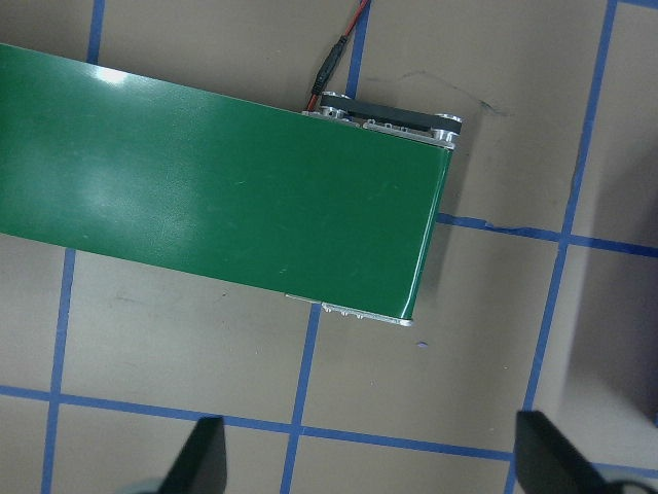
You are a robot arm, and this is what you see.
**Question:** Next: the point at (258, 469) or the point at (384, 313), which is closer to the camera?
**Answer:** point at (384, 313)

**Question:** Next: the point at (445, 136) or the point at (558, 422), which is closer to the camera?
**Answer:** point at (445, 136)

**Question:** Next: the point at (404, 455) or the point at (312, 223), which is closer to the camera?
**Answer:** point at (312, 223)

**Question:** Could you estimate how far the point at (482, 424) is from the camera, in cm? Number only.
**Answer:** 50.4

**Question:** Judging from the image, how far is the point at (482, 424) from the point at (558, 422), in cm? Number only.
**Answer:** 8.3

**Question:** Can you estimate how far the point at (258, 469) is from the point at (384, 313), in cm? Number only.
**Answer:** 23.0

